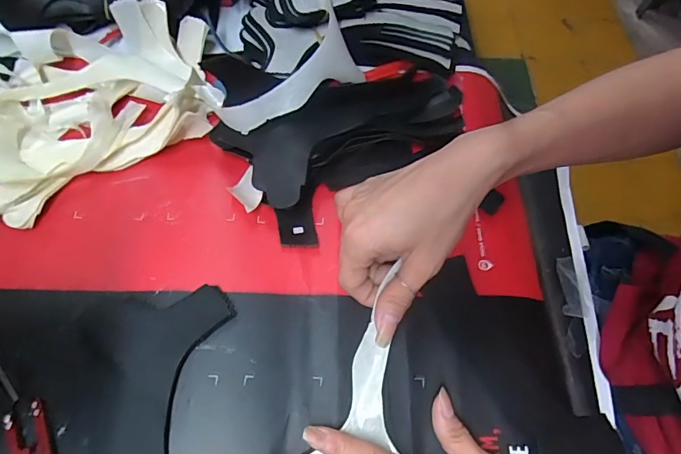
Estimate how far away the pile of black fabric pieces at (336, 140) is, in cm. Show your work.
Edge pixels: (211, 133), (461, 133)
True size ≈ 20.8 cm
Size in the image = 461 - 211 = 250 px
Focal length ≈ 450 px
Distance from the camera = focal length · true size / size in the image = 450 · 20.8 / 250 = 37.4 cm
